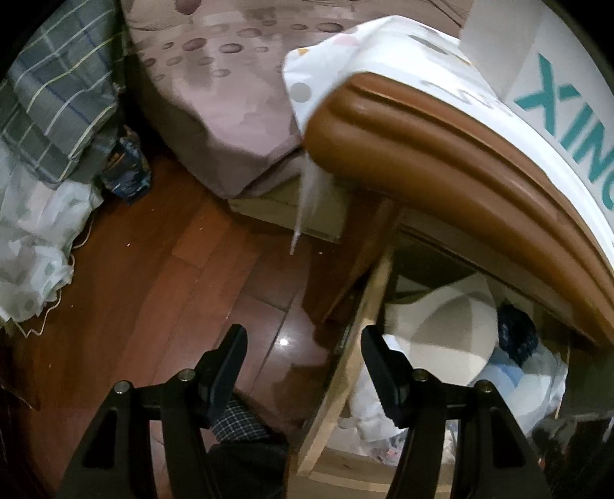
Query: Could you estimate how far the surface at [142, 244] is from the camera (mm)? Leave out the unit.
Result: 576
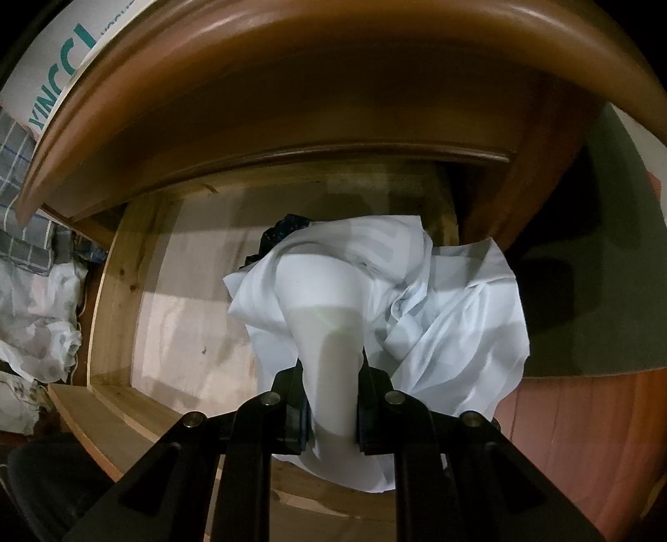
Query: Could you estimate how far the surface at [139, 240] is from the camera (mm)? Leave out the unit.
Result: 267
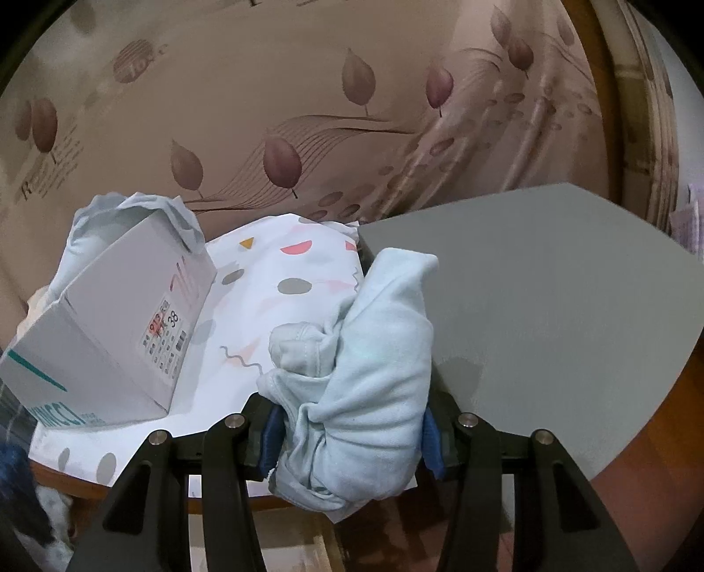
Query: Could you estimate how far the surface at [414, 418] is from the camera (mm)? Leave out the unit.
Result: 84
